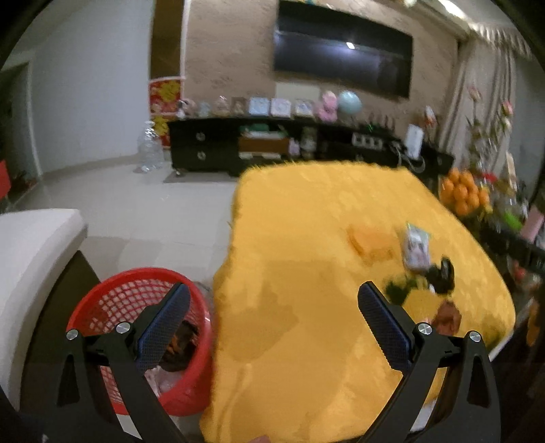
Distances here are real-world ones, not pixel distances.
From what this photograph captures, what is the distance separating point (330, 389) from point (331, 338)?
62 millimetres

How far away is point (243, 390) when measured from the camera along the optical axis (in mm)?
156

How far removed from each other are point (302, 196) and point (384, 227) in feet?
0.635

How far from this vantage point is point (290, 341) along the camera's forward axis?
0.204m

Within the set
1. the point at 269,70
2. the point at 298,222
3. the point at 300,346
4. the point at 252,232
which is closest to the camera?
the point at 300,346

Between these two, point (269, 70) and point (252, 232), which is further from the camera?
point (269, 70)

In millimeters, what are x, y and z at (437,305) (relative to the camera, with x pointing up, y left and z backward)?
(-87, -182, -169)

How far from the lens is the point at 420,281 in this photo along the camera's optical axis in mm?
214

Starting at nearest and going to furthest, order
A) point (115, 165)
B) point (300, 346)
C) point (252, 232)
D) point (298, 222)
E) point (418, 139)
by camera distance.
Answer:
point (300, 346) → point (252, 232) → point (298, 222) → point (418, 139) → point (115, 165)

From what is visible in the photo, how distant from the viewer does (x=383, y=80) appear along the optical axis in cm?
129.2

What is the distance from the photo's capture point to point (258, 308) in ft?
0.779

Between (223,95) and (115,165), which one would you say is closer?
(223,95)

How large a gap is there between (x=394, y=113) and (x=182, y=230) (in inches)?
79.42

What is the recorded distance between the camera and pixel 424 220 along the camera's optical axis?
0.430 m

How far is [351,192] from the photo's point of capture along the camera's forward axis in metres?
0.512

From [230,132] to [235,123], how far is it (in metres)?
0.068

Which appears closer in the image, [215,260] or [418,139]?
[215,260]

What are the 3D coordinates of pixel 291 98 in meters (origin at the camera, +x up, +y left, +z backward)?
(1.061, -0.155, -1.515)

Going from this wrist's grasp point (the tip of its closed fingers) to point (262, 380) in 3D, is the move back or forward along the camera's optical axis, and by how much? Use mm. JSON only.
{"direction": "forward", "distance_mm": 36}

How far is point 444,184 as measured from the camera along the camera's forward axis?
471mm

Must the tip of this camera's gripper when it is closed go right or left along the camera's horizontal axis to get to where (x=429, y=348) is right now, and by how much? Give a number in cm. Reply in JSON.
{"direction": "right", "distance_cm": 5.7}

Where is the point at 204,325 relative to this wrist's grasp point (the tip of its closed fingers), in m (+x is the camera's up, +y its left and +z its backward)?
(-0.065, 0.069, -0.059)

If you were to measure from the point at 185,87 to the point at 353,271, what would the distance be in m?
1.895

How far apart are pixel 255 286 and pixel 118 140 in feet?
7.589

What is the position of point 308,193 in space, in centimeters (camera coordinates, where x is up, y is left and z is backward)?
(8.0, -8.2, -48.4)

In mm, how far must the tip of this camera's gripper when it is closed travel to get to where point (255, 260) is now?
174

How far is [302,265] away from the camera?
0.984ft
